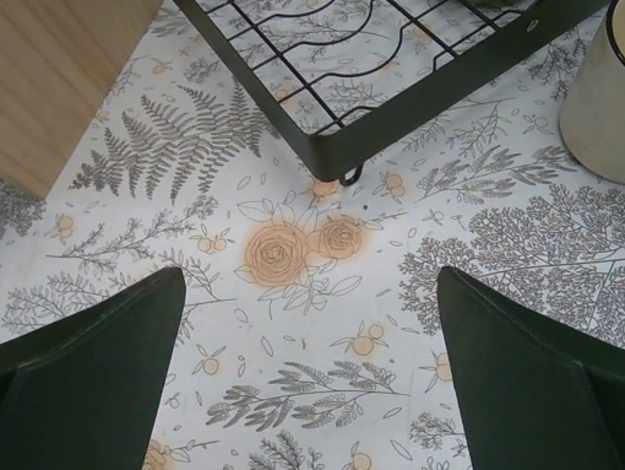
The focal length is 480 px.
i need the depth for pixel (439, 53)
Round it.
35 centimeters
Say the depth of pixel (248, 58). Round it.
37 centimeters
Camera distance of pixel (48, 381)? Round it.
8 centimeters
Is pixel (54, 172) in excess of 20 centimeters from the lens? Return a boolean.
True
